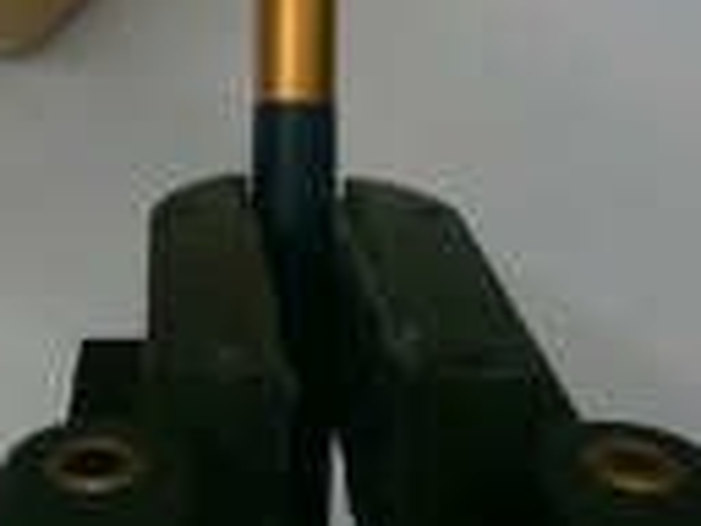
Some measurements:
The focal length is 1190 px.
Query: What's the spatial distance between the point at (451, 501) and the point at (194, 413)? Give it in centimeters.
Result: 1.6
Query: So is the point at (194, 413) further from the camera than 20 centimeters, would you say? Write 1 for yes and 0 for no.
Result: 0
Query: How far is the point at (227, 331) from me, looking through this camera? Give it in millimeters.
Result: 72
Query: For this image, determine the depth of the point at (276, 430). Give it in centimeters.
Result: 7.0
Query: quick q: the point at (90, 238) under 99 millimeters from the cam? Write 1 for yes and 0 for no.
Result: 0
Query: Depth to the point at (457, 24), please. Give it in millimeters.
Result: 218
